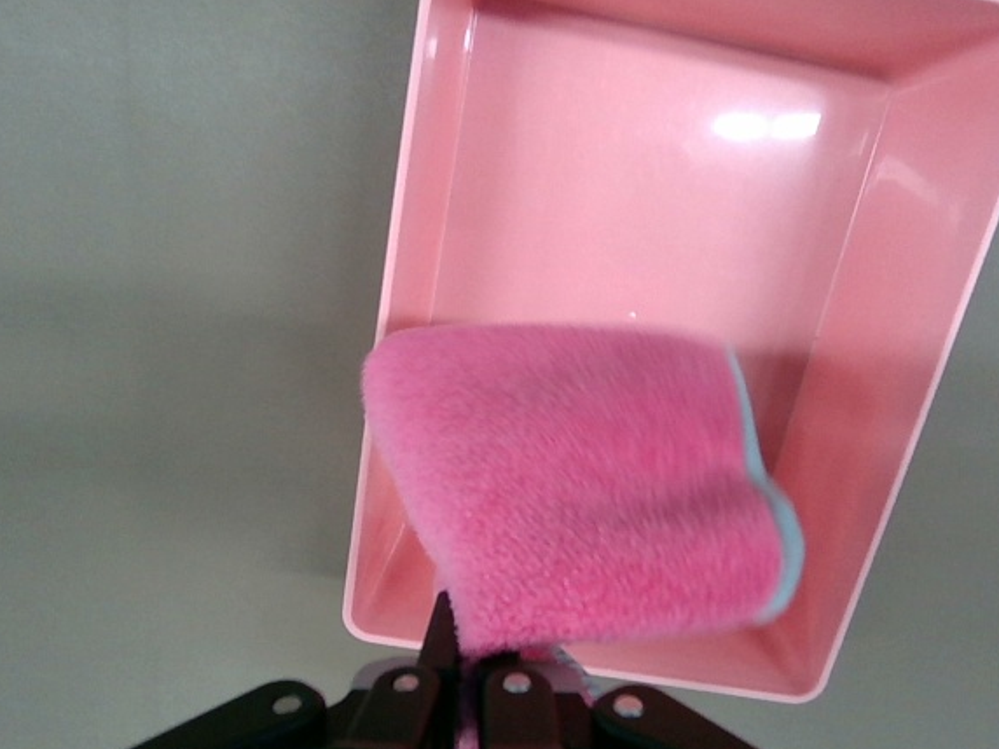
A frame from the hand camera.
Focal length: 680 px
Q1. Estimate the distance between the camera and the cloth at (592, 489). Roughly is fine.
A1. Around 145 mm.

Q2. how wide would u say the cloth at (592, 489) is
Roughly is fine.
A2. Around 82 mm.

